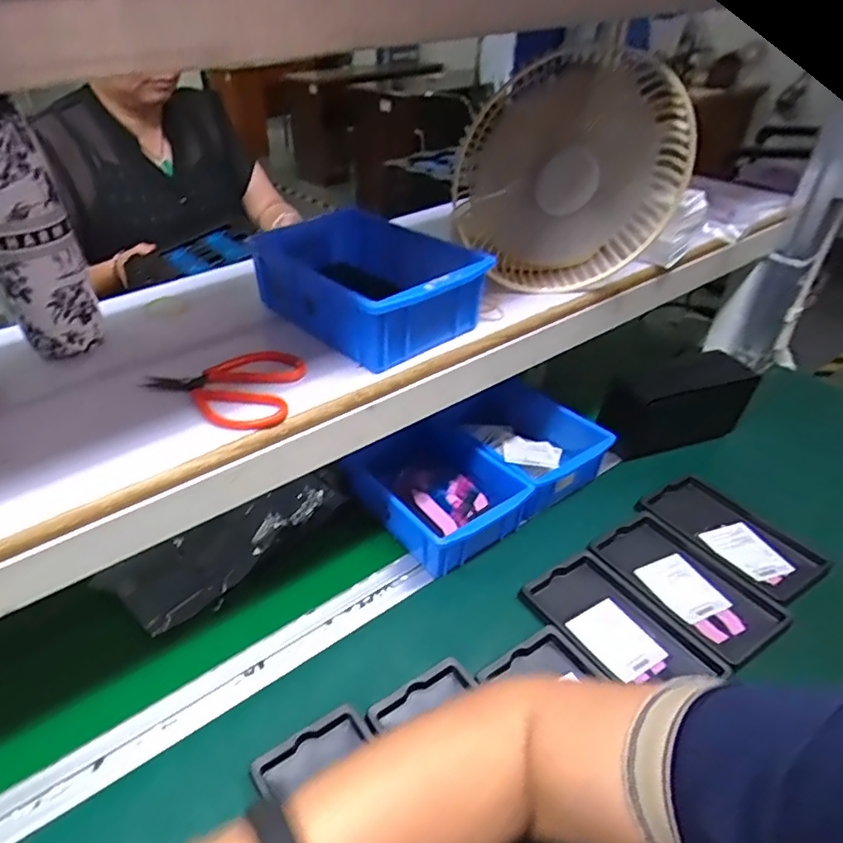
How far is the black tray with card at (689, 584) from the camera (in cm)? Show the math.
Opposite edges: (615, 529), (766, 646)
Actual size ~ 18.9 cm
Apparent size = sqrt((766 - 615)**2 + (646 - 529)**2) = 191 px
Focal length ~ 570 px
Distance = focal length * actual size / apparent size = 570 * 18.9 / 191 = 56.4 cm
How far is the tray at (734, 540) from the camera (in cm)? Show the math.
Opposite edges: (660, 491), (812, 587)
Actual size ~ 19.3 cm
Apparent size = sqrt((812 - 660)**2 + (587 - 491)**2) = 180 px
Distance = focal length * actual size / apparent size = 570 * 19.3 / 180 = 61.1 cm
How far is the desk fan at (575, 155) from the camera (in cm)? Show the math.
Opposite edges: (571, 48), (571, 292)
Actual size ~ 23.8 cm
Apparent size = 292 - 48 = 244 px
Distance = focal length * actual size / apparent size = 570 * 23.8 / 244 = 55.6 cm
